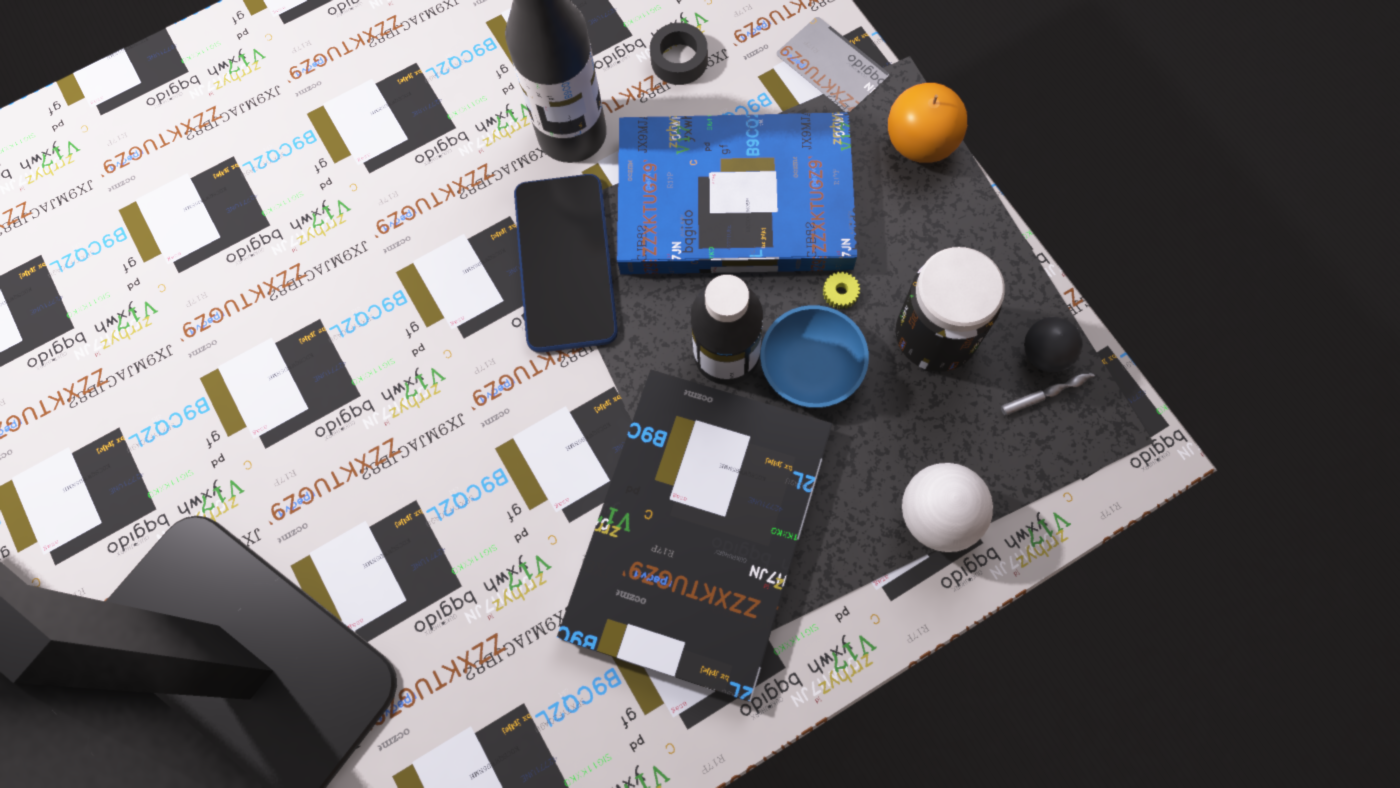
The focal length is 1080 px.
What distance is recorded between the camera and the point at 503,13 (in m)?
0.958

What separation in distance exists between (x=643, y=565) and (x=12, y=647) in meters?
0.395

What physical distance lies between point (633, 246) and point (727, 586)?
0.277 m

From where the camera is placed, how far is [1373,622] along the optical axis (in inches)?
62.34

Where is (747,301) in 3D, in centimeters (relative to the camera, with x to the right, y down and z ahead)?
(3.3, -6.3, 73.9)

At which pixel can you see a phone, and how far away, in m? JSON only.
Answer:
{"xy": [564, 263], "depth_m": 0.873}

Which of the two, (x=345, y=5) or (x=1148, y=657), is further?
(x=1148, y=657)

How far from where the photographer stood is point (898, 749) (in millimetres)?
1546

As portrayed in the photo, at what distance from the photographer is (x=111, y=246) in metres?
0.897

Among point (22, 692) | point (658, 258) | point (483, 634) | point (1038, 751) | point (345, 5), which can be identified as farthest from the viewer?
point (1038, 751)

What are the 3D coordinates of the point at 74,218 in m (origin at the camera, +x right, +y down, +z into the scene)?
(-0.526, -0.148, 0.906)

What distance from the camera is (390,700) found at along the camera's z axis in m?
0.776

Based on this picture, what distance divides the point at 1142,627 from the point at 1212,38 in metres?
1.042

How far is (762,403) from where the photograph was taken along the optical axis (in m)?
0.824

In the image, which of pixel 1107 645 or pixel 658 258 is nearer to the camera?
pixel 658 258

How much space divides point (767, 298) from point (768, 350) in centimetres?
5.2

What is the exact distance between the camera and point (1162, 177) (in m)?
1.809

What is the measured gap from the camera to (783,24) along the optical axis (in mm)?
947
